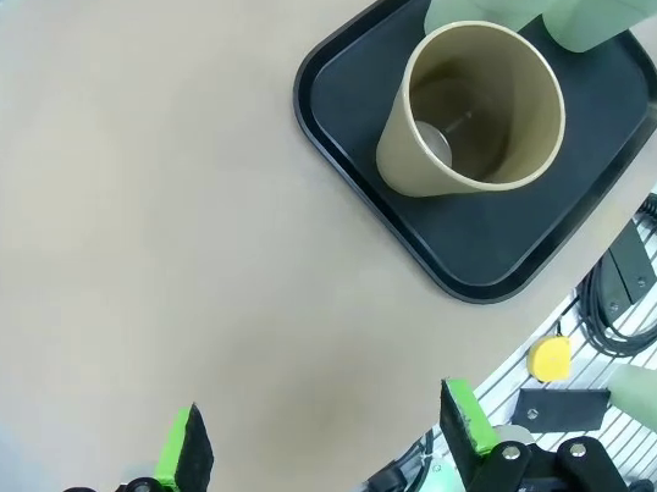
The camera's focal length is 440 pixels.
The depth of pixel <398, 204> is 0.351 m.
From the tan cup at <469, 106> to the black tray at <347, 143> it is 0.100 m.
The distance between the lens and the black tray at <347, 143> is 0.346 m.
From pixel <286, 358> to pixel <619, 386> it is 0.470 m.
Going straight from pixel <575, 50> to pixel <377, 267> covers 0.281 m.
